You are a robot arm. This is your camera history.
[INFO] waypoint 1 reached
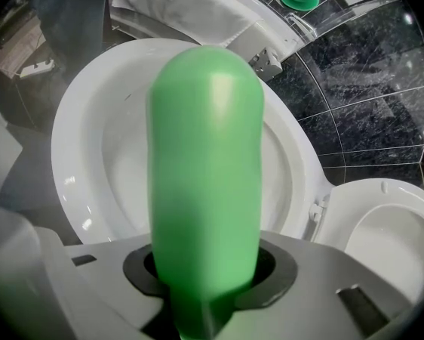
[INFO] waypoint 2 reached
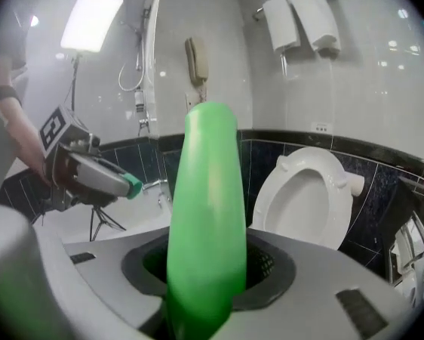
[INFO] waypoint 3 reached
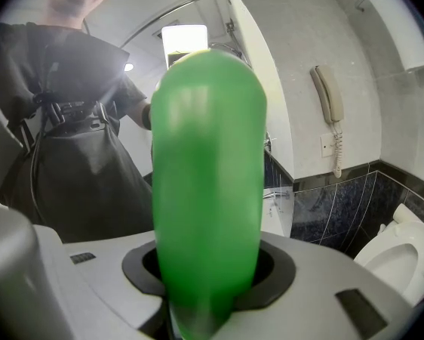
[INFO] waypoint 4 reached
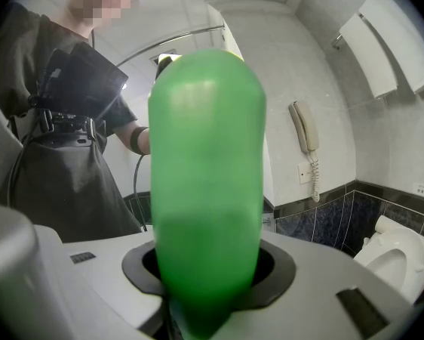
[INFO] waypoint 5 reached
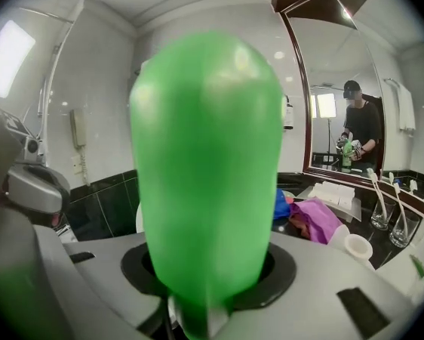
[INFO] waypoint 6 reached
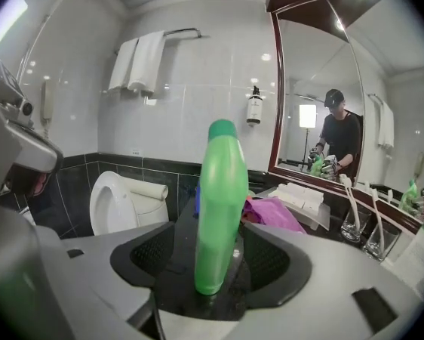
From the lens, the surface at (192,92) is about 49.5 cm away.
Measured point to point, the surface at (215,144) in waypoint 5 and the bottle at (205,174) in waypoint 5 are 1.1 cm apart.
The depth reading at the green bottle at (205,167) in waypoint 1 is 4.5 cm.
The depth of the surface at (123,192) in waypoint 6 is 40.9 cm.
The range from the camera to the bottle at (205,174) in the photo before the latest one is 4.1 cm.
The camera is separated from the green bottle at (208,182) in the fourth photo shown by 4.8 cm.
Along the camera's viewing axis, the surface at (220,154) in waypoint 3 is 4.9 cm out.
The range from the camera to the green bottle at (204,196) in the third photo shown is 4.9 cm.
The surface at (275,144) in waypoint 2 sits 60.1 cm from the camera.
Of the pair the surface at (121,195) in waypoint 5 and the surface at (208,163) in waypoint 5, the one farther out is the surface at (121,195) in waypoint 5.
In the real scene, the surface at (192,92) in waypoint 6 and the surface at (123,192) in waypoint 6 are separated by 56.5 cm, point to point.
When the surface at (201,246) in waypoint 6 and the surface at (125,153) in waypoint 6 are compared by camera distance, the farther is the surface at (125,153) in waypoint 6.
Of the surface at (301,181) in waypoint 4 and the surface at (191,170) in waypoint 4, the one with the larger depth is the surface at (301,181) in waypoint 4.
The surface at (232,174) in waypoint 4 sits 4.9 cm from the camera.
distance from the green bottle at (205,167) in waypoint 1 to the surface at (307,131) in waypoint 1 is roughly 57.8 cm
